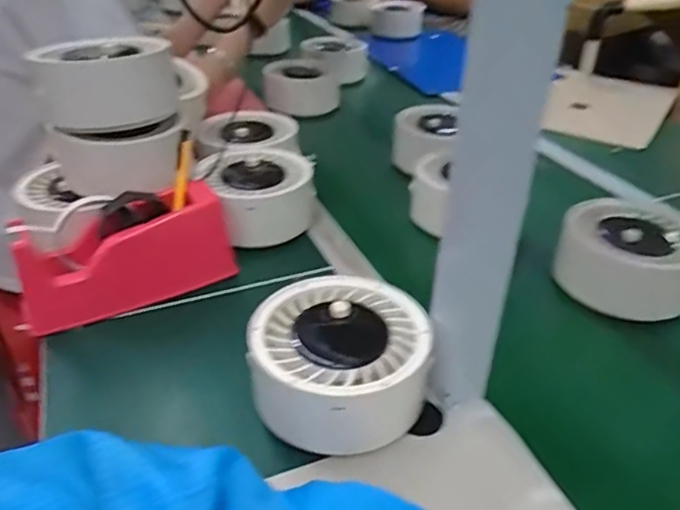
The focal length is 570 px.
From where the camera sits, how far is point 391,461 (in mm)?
423

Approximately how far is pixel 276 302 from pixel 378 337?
9.2cm

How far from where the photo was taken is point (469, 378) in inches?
18.34

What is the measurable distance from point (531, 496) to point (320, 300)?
217mm

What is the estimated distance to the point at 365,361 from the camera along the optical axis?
1.396ft

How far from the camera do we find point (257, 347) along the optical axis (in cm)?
43.6

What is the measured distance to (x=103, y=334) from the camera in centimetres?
56.4

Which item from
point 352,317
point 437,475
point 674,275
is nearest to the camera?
point 437,475

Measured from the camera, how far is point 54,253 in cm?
55.4

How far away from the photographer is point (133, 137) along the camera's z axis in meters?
0.585

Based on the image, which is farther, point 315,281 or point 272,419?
point 315,281

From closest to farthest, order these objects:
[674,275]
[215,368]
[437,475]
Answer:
[437,475] < [674,275] < [215,368]

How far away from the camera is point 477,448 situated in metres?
0.441

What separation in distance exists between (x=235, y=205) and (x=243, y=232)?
0.135 ft

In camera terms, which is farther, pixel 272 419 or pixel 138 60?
pixel 138 60

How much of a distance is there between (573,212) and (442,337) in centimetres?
27.9

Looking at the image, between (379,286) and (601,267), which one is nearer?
(379,286)

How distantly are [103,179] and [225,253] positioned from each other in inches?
6.21

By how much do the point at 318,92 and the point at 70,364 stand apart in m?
0.690

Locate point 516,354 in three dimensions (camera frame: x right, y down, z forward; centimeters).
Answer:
(19.5, 11.0, 63.1)

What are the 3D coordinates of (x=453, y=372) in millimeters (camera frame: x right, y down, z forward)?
(92, 95, 462)

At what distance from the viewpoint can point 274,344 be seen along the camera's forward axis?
1.437 feet

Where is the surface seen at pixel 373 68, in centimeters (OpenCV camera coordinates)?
(7.8, -43.1, 131.5)
